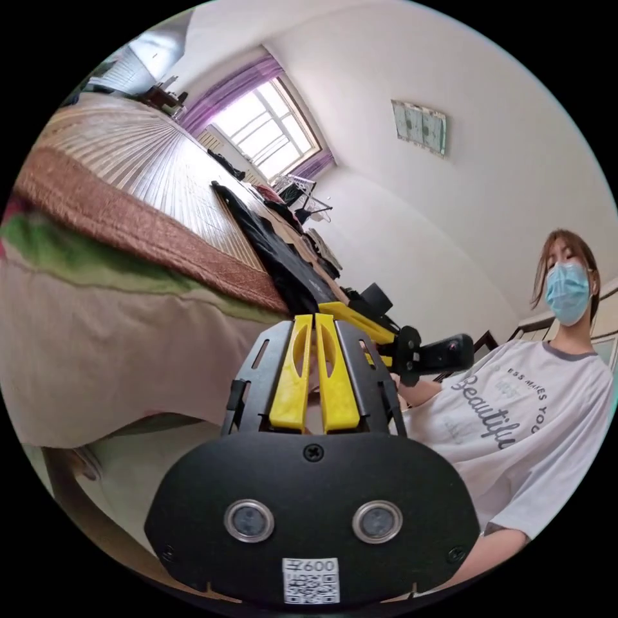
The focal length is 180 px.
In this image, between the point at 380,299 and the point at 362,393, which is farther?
the point at 380,299

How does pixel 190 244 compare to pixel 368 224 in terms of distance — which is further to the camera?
pixel 368 224

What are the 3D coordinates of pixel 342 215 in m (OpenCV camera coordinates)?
(0.626, -2.175, 3.592)

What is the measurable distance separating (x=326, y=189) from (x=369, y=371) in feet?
16.060

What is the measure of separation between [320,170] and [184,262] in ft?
17.422

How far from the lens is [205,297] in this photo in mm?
163

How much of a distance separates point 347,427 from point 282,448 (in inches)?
1.08

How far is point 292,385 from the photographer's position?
0.251ft

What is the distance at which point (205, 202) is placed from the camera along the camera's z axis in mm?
305

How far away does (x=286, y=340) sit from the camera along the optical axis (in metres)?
0.099

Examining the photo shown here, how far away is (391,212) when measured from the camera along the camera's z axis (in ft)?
10.189

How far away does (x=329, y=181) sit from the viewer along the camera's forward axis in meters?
3.822

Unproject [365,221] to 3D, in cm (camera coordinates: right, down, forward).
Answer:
(106.2, -192.4, 334.9)

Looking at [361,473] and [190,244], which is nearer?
[361,473]

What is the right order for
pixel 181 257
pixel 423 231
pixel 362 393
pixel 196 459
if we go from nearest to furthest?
pixel 196 459 → pixel 362 393 → pixel 181 257 → pixel 423 231

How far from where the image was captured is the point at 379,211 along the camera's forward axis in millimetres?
3227

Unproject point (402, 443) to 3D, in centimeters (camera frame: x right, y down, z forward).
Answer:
(2.9, 4.2, 4.7)

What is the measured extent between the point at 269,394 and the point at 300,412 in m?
0.015

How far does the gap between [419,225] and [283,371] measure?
3.808 m

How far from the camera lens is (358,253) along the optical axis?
337.7 centimetres

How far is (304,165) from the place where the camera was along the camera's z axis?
11.854 feet

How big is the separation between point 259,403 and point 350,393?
0.126 feet

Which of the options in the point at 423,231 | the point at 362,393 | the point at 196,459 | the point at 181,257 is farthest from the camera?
the point at 423,231
